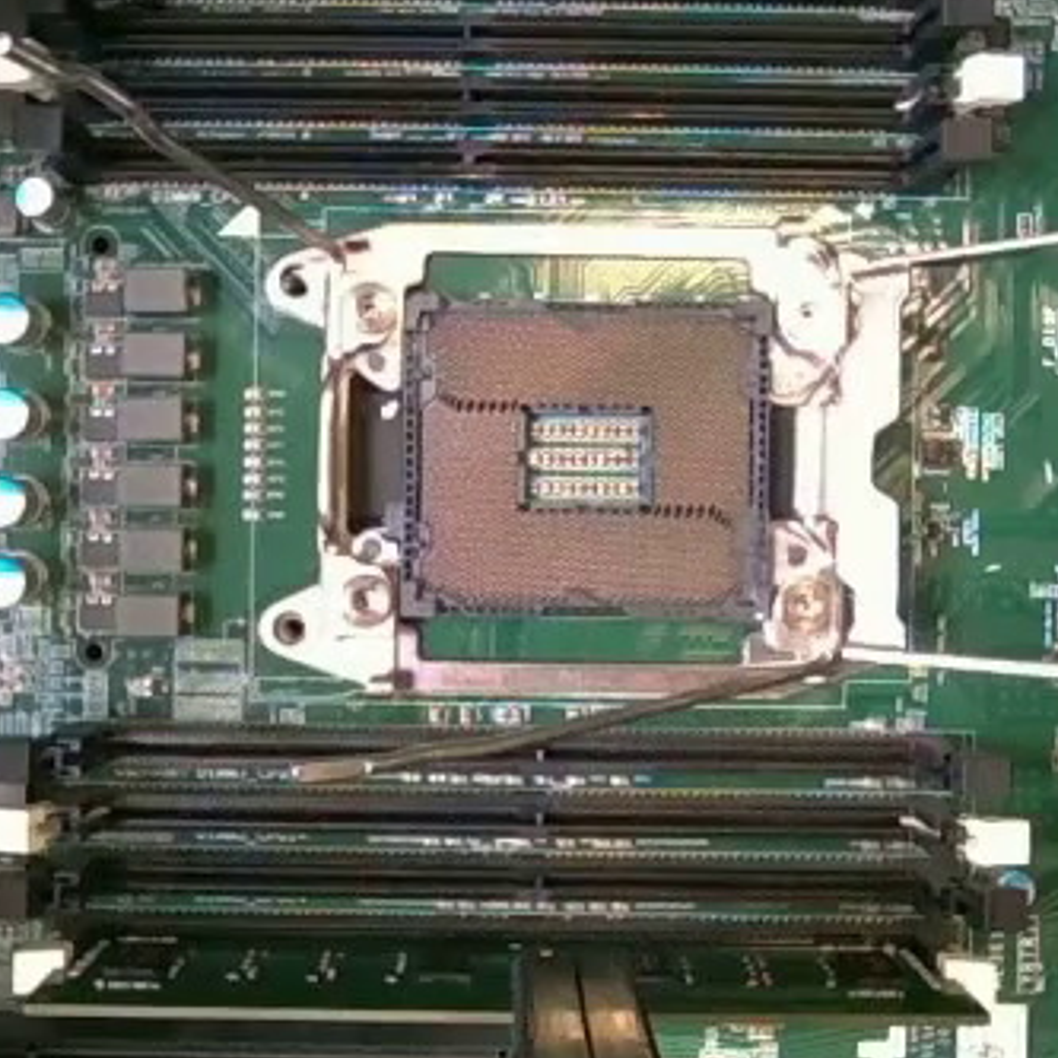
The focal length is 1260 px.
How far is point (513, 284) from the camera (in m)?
0.204
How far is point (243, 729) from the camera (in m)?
0.202
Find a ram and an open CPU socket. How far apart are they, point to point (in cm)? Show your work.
Ram: pixel (322, 967), depth ≈ 19.1 cm
Open CPU socket: pixel (579, 449), depth ≈ 20.3 cm
Difference in the image plane ≈ 9.0 cm
Depth difference = 20.3 − 19.1 = 1.2 cm
Total distance = √(difference in the image plane² + depth difference²) = √(9.0² + 1.2²) = 9.1 cm
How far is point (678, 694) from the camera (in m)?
0.203
